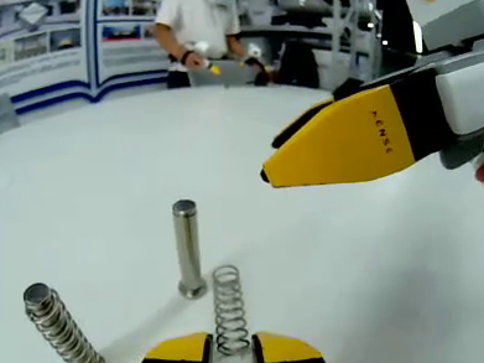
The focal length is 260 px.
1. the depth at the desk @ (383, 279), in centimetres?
about 15.4 centimetres
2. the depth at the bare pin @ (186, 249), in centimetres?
about 12.8 centimetres
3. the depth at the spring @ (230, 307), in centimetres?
about 13.7 centimetres
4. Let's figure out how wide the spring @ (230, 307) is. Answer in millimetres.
about 17 millimetres
